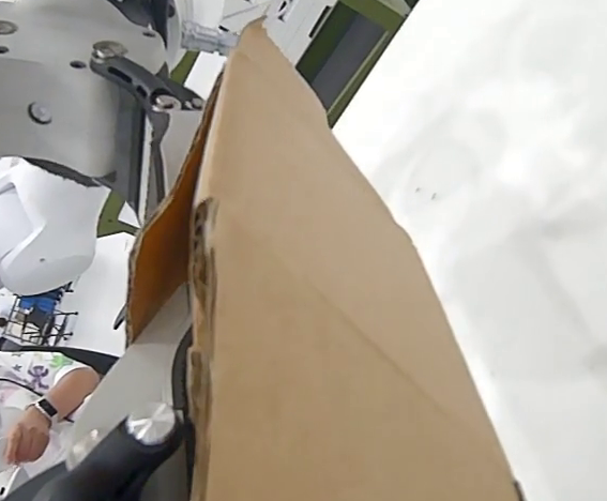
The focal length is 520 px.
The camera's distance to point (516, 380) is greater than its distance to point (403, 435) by 0.210 m.
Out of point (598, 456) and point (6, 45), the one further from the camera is point (598, 456).
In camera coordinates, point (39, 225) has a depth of 0.450 m.
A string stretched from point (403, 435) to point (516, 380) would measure 0.237 m.
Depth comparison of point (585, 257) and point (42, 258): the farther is point (42, 258).
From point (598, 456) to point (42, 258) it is 0.452 m.
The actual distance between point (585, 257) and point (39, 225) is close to 0.430 m.
